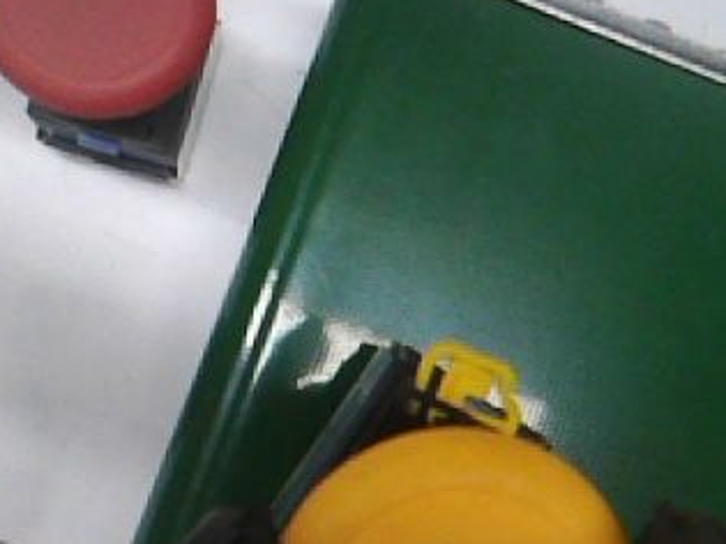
How far is the spot at (x=538, y=319) away from the spot at (x=432, y=210) (inches)? Answer: The distance is about 1.1 in.
distance from camera to the spot at (x=602, y=104) (inches)? Answer: 7.9 in or so.
Looking at this photo, what's the depth of the spot at (x=402, y=116) (inches)? Answer: Looks like 7.8 in.
